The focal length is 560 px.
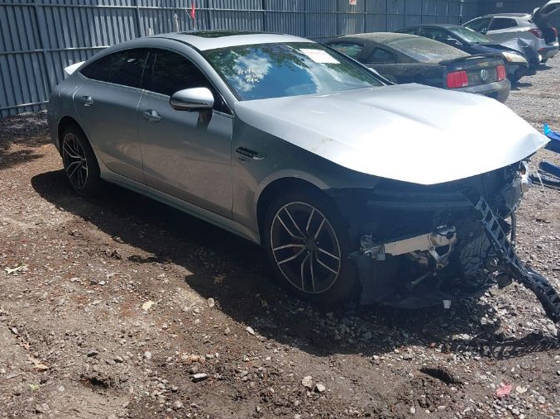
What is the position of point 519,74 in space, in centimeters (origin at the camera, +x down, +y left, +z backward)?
(-360, -637, -1484)

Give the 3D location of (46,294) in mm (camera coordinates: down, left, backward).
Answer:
(599, 1642, -3925)

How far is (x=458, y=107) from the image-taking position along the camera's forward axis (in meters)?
4.08

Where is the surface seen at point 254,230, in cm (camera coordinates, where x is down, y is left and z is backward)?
(15, 19, -403)

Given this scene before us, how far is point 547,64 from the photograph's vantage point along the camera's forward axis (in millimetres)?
21819

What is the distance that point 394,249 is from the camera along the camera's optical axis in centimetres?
332

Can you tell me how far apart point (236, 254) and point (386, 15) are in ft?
70.7

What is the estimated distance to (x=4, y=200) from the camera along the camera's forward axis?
5771 mm

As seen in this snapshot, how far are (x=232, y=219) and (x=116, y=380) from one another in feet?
4.90

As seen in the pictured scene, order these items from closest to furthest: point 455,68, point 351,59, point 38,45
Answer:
1. point 351,59
2. point 455,68
3. point 38,45

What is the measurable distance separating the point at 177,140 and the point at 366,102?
1.50m

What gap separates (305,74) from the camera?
4612mm

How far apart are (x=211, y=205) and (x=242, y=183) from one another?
46 centimetres

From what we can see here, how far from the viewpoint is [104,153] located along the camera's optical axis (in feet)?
17.3

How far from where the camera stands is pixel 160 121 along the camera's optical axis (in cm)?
455

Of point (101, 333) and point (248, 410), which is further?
point (101, 333)

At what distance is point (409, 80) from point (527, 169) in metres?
5.26

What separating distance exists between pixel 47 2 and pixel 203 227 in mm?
7118

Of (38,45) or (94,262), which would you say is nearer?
(94,262)

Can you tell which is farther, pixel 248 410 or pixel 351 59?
pixel 351 59

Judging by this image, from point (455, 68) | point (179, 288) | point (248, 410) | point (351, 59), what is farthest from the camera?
point (455, 68)

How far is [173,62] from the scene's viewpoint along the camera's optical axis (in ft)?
15.3

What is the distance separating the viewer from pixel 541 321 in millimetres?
3675
